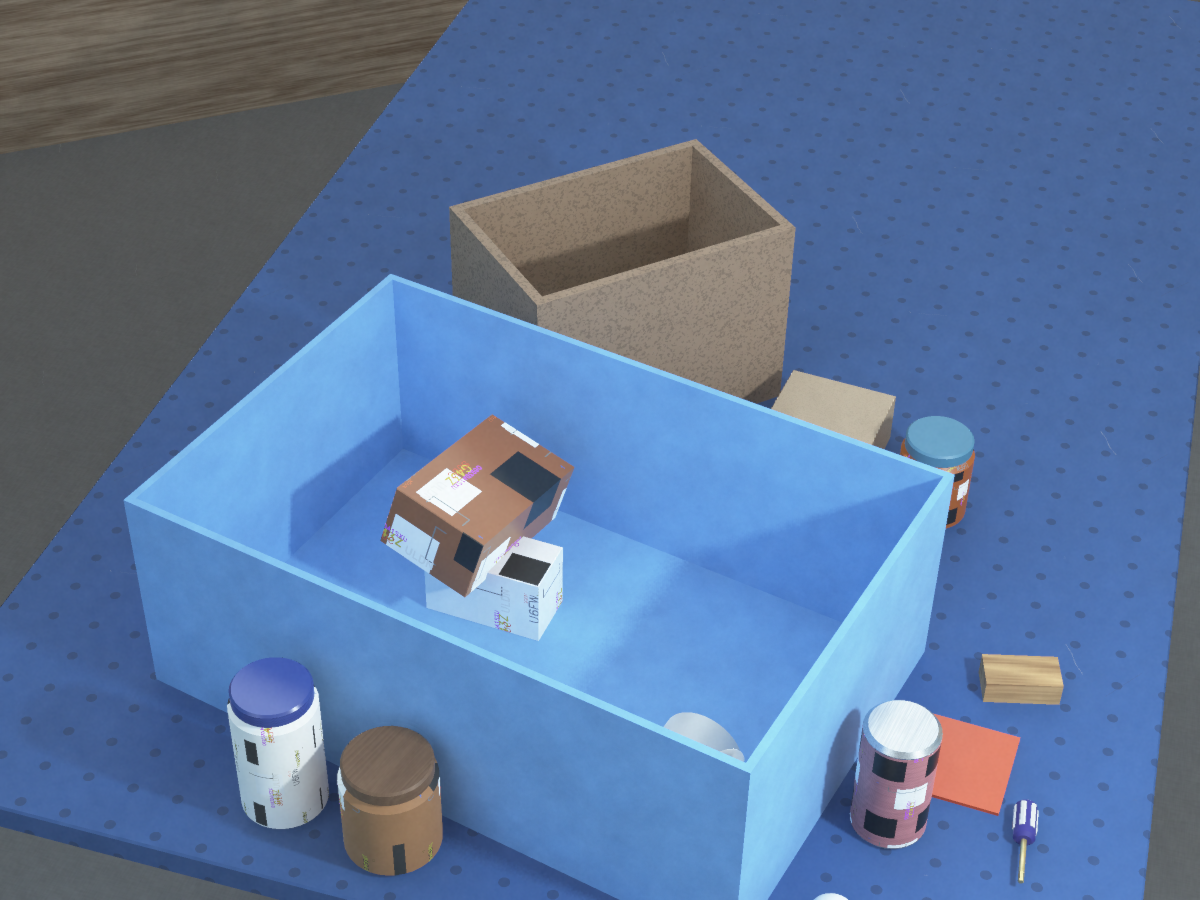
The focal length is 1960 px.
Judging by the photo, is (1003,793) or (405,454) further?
(405,454)

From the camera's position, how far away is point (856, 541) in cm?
182.0

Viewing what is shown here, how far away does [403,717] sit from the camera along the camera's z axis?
1.649 m

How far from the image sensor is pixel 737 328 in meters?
2.071

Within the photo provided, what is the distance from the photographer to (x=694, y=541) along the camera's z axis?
193.1 cm

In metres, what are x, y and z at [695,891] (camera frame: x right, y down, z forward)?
(0.077, 0.354, 1.574)

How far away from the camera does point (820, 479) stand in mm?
1799

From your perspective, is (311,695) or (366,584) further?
(366,584)

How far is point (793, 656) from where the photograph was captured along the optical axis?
1853mm

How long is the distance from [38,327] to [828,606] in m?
2.136

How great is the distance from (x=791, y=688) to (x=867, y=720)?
0.195 m

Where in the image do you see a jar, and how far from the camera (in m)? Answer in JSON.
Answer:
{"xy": [278, 742], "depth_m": 1.612}

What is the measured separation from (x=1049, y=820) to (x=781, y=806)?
11.12 inches

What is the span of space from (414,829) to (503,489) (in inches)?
14.12

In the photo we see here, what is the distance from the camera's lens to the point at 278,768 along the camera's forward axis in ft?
5.354

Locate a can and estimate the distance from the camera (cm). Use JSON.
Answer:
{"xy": [895, 773], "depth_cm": 161.6}

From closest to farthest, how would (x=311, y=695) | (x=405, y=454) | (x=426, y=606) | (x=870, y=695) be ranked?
1. (x=311, y=695)
2. (x=870, y=695)
3. (x=426, y=606)
4. (x=405, y=454)

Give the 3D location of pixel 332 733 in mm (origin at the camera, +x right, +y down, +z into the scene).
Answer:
(-234, 248, 1719)

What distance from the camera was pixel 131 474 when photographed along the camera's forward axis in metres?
2.047
